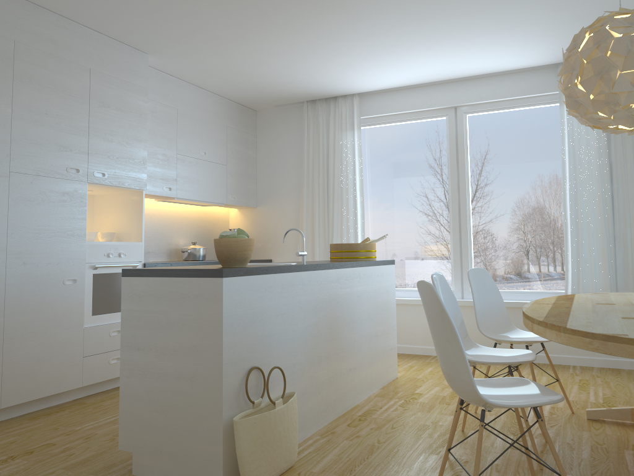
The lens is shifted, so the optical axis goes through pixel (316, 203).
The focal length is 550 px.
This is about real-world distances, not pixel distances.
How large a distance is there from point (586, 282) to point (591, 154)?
112cm

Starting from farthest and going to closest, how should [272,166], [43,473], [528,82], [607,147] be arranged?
[272,166], [528,82], [607,147], [43,473]

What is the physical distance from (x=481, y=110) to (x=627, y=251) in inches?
72.3

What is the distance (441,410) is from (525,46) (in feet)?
9.79

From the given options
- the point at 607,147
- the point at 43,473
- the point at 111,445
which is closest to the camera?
the point at 43,473

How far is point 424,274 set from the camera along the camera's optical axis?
5567mm

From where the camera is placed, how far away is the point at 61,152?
12.5 feet

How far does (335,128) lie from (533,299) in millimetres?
2627

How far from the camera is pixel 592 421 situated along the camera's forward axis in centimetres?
325

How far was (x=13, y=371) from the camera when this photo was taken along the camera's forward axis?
134 inches

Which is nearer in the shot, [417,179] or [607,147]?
[607,147]

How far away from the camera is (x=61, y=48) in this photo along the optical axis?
3.85 meters

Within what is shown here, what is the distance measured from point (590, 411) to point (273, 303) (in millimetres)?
2067

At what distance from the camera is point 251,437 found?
7.61 ft

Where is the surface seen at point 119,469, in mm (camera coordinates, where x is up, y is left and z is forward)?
(-1267, 942, 2611)

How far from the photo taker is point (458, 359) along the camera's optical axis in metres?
1.98

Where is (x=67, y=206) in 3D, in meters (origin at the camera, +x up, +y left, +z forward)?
(-0.02, 1.74, 3.83)

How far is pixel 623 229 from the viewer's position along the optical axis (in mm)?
4669

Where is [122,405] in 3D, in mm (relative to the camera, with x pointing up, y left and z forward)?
(-957, 925, 2603)

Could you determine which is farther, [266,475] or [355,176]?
[355,176]

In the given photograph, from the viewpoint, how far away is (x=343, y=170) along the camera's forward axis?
585 centimetres

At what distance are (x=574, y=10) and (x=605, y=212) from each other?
178 cm

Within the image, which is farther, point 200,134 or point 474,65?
point 200,134
